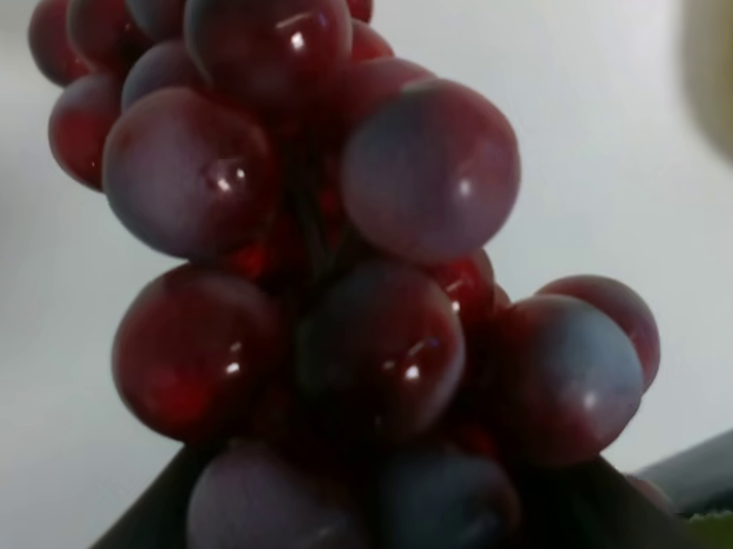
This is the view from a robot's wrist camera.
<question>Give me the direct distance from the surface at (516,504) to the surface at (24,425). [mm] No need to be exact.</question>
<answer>280 millimeters</answer>
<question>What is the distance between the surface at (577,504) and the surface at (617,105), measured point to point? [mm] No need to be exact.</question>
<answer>259 millimeters</answer>
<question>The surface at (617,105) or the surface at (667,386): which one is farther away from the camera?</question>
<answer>the surface at (667,386)</answer>
